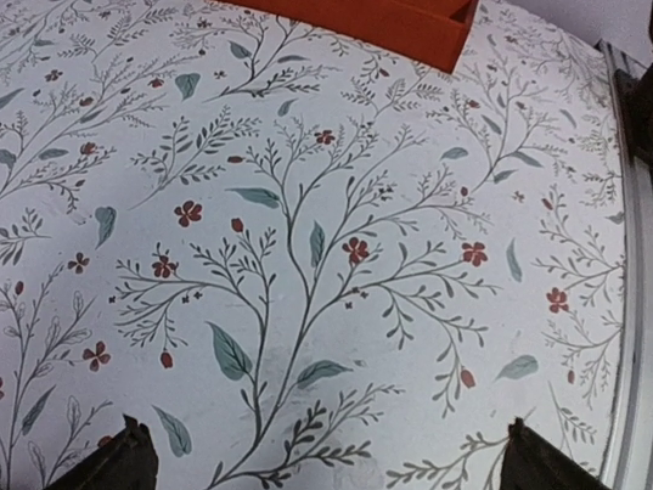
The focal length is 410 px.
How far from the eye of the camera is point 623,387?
7.98 inches

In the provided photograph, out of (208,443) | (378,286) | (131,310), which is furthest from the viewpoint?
(378,286)

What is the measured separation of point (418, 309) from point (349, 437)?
0.250 feet

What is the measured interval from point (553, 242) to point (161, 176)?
10.15 inches

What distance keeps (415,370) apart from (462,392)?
0.091 ft

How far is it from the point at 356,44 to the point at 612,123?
0.285m

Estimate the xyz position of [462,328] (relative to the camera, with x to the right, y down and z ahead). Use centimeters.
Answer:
(7.3, 4.5, 21.0)

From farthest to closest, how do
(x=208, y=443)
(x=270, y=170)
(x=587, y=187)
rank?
(x=587, y=187) > (x=270, y=170) > (x=208, y=443)

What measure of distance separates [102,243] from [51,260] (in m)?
0.032

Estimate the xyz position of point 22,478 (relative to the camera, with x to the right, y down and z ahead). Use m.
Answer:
(-0.140, 0.108, 0.134)

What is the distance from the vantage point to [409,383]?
19.1 cm

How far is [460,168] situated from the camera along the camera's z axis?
275 mm

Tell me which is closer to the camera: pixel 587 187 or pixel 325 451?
pixel 325 451

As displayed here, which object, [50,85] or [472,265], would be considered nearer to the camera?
[472,265]

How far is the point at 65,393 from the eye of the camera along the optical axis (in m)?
0.161

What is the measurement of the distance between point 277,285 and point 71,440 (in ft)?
0.423

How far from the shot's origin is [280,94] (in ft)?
0.946

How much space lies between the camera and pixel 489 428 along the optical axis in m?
0.183

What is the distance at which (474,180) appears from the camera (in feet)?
0.890

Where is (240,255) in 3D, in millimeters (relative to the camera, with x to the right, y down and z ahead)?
(-45, 6, 214)

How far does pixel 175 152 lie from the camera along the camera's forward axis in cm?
24.6

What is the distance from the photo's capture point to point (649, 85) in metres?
0.343

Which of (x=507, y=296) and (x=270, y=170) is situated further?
(x=270, y=170)
